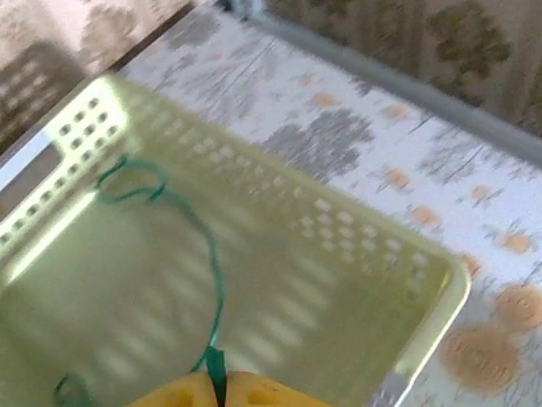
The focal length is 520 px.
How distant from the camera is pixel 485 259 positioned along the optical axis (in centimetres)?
34.1

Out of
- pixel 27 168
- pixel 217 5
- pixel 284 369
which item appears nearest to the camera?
pixel 284 369

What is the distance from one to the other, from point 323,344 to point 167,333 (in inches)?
4.08

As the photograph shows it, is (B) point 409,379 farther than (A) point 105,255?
No

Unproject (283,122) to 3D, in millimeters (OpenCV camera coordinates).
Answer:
(9, -67, 428)

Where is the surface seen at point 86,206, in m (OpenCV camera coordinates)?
(-0.151, 0.003, 0.409)

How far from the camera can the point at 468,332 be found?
0.318 m

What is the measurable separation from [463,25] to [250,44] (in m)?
0.183

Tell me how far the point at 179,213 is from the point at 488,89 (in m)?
0.265

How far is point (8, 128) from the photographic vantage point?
460 mm

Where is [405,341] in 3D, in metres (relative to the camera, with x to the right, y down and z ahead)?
(0.080, 0.083, 0.318)

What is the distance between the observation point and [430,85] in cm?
47.6

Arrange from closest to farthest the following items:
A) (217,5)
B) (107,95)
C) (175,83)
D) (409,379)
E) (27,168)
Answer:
(409,379) < (27,168) < (107,95) < (175,83) < (217,5)

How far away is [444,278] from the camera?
0.859 ft

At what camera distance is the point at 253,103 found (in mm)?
444

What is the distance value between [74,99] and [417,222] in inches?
10.11

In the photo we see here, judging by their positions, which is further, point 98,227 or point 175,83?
point 175,83

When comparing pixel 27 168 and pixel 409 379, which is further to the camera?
pixel 27 168

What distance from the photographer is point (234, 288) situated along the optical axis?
1.157 feet

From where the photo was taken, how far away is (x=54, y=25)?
443 millimetres

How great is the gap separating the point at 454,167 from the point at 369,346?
14.5 centimetres

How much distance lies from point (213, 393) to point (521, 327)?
284 millimetres

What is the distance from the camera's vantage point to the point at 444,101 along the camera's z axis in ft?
1.531
